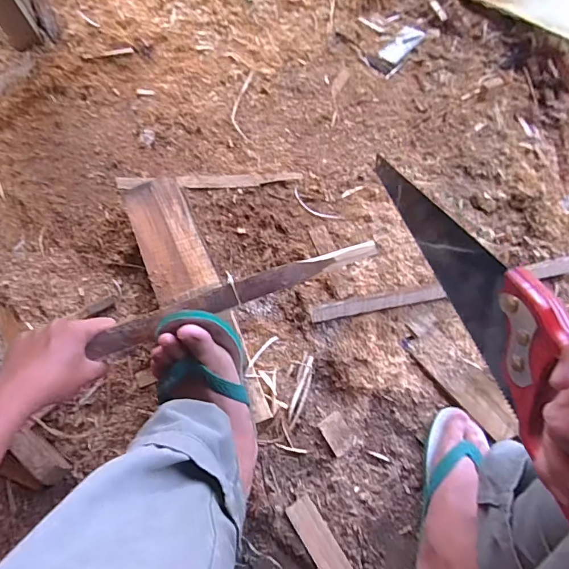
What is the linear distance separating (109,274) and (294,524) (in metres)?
0.48

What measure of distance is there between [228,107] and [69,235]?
1.185 ft

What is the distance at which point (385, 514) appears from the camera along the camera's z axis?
60.0cm

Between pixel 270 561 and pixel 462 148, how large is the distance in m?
0.72

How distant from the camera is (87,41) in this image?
2.531 feet

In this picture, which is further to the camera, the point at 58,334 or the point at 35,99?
the point at 35,99

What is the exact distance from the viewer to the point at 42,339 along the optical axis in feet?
1.46

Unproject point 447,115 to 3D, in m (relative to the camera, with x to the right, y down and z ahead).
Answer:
(0.292, -0.304, 0.750)

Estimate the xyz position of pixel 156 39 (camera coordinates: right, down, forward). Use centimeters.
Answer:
(-24.1, -46.0, 78.6)

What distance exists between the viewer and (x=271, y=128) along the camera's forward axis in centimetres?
76.7

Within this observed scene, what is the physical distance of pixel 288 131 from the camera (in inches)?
30.26

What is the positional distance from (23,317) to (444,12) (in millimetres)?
931

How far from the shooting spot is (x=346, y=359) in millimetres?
634

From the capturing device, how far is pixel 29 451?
575 millimetres

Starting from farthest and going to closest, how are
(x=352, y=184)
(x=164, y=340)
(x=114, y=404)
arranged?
(x=352, y=184), (x=114, y=404), (x=164, y=340)

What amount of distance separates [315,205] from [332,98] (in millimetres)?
224

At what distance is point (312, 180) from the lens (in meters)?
0.73

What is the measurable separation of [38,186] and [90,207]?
109 millimetres

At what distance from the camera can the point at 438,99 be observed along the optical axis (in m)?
0.77

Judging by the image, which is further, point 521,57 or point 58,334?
point 521,57

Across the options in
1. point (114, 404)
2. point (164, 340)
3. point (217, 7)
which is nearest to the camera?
point (164, 340)

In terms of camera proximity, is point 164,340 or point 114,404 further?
point 114,404

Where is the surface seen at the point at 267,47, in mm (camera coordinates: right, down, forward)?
(-33, -455, 803)
